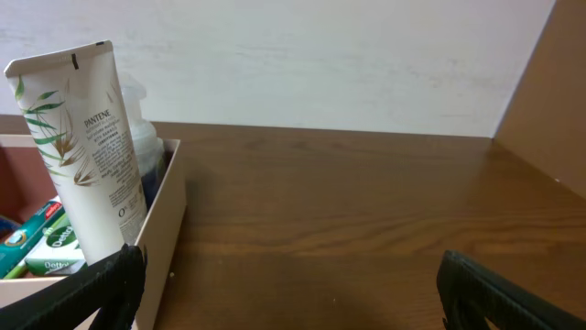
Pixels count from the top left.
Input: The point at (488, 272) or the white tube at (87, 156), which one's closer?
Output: the point at (488, 272)
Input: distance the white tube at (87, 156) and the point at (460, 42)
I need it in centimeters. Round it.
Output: roughly 65 centimeters
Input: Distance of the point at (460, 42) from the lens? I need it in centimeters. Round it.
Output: roughly 57 centimeters
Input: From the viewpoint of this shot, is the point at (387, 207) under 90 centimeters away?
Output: yes
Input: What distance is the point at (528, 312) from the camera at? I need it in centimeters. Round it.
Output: roughly 6 centimeters
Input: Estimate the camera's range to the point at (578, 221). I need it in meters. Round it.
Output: roughly 0.43 meters
